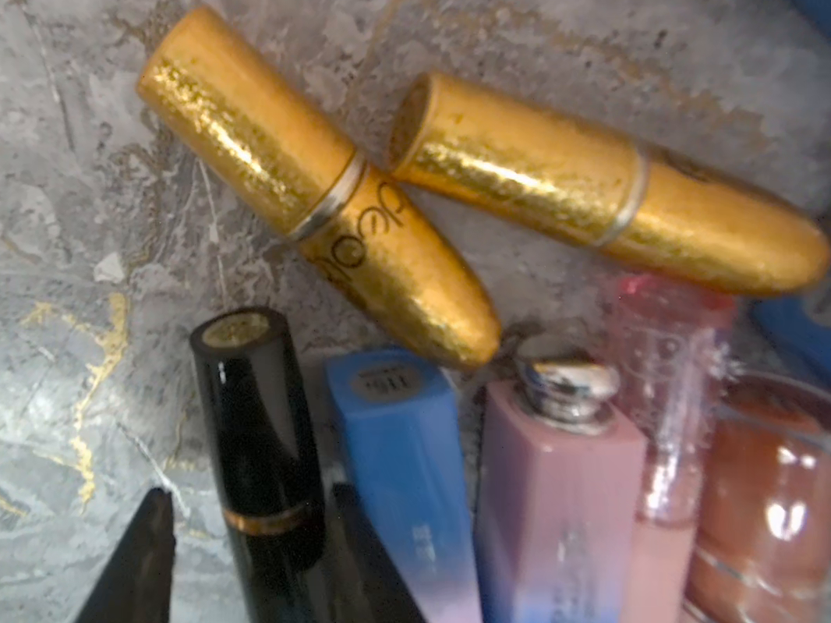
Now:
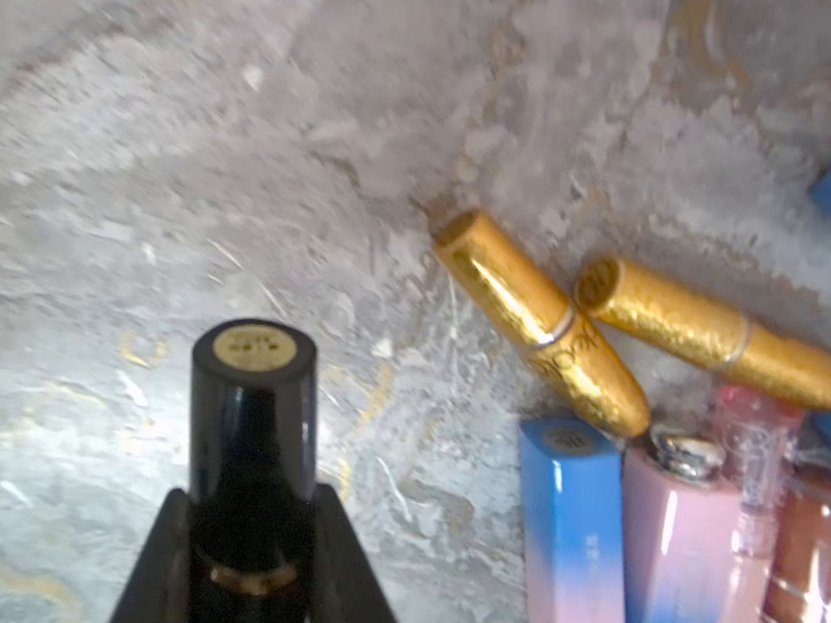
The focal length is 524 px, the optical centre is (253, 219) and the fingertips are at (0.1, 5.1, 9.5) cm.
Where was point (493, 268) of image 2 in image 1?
[211, 97]
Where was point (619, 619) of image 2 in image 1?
out of view
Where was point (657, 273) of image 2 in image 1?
[502, 96]
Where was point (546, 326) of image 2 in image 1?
[311, 193]
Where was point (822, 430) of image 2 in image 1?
[767, 328]
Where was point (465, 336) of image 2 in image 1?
[232, 237]
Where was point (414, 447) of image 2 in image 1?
[179, 413]
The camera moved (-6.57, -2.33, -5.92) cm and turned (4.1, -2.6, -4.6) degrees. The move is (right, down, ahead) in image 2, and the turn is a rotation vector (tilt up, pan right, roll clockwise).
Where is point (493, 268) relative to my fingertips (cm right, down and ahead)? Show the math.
Same point in image 1: (211, 97)
Lens distortion: small
With the camera's turn undone = (211, 97) rotated by (-4.1, 2.6, 4.6) degrees = (244, 134)
Parallax in x = 244 - 493 = -249 px
Pixels from centre = 244 - 253 = -9 px
Depth = (focal length * move right - pixels from centre * move ahead) / parallax = (524 * (-6.57) - (-9) * (-5.92)) / (-249) = (-3442.68 - 53.28) / (-249) = -3495.96 / (-249) = 14.0 cm
Right of the camera = (x - centre x) * depth / focal length = (493 - 253) * 14.0 / 524 = 6.4 cm
Down from the camera = (y - centre y) * depth / focal length = (268 - 219) * 14.0 / 524 = 1.3 cm
From the fingertips = (right, down, depth) - fingertips = (6.4, 1.3, 14.0) - (0.1, 5.1, 9.5) = (6.3, -3.8, 4.5) cm
If I closed now, would that point be between the fingertips? no
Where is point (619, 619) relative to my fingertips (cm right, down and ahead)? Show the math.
Same point in image 1: out of view, so can't triangulate
Estimated depth ~ 15.1 cm
Right of the camera ~ 10.6 cm
Down from the camera ~ 10.8 cm
From the fingertips = (right, down, depth) - fingertips = (10.6, 10.8, 15.1) - (0.1, 5.1, 9.5) = (10.5, 5.7, 5.6) cm
If I closed now, would that point be between the fingertips? no
